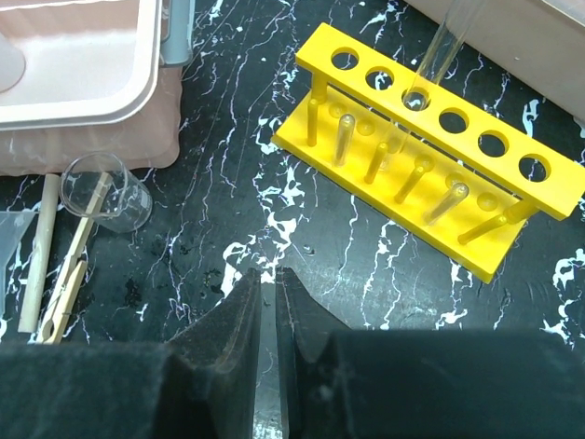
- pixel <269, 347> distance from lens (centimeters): 34.6
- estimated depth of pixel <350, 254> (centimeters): 36.7
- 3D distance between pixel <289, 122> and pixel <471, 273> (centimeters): 21.5
